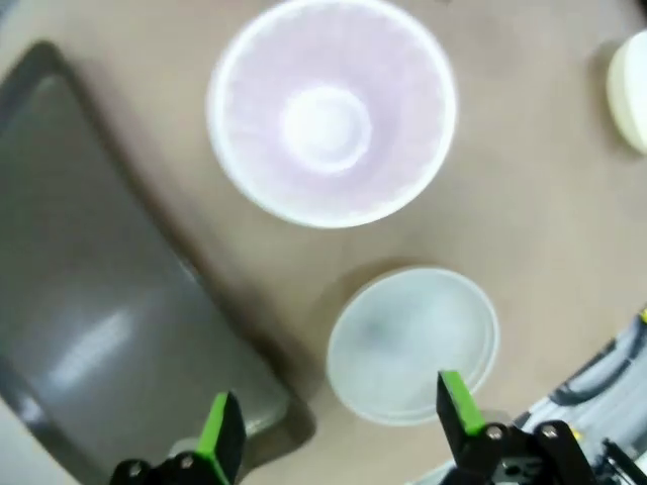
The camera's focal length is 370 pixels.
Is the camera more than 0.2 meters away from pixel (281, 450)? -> Yes.
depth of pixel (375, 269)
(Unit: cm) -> 26 centimeters or so.
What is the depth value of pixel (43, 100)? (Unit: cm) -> Somewhere near 20 centimeters.
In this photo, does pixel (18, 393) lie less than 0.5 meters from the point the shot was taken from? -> Yes.
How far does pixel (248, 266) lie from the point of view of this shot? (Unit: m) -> That's 0.25 meters.
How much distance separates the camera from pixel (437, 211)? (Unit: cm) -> Maybe 26 centimeters.
